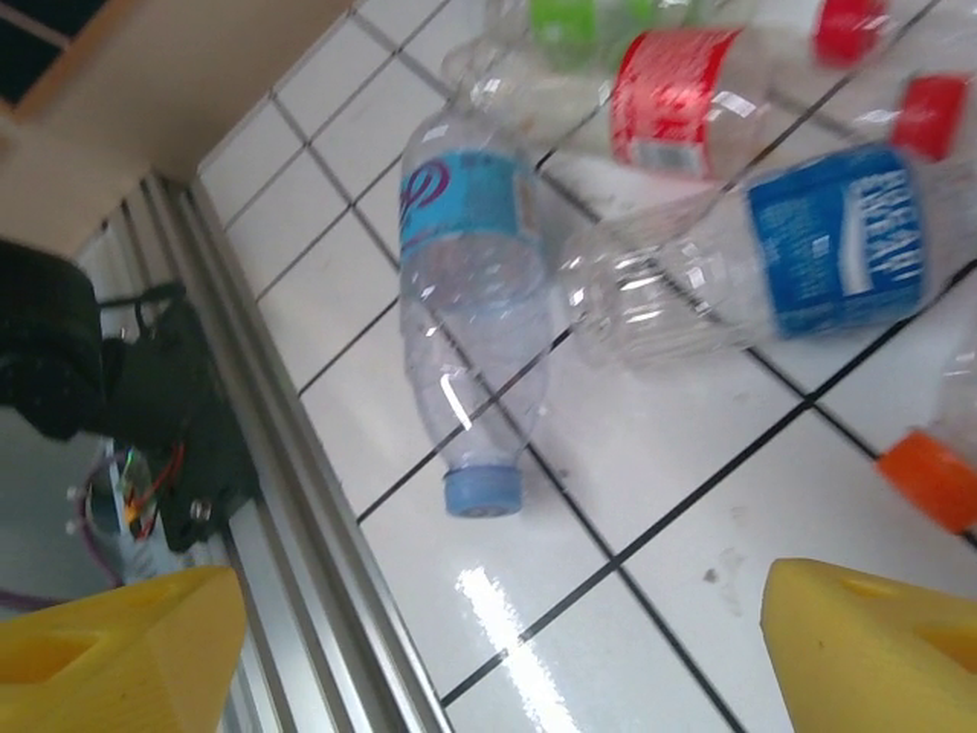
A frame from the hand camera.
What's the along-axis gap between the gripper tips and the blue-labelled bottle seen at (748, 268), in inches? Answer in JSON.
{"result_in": 5.3}
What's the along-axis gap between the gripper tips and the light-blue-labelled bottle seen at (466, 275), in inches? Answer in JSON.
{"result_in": 7.1}
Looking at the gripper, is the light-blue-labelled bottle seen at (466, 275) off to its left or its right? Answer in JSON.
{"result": "left"}
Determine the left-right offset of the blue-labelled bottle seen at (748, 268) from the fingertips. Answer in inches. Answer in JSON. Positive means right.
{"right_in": 3.4}
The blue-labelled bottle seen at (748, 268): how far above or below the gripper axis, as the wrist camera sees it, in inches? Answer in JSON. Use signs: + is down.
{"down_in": -0.5}
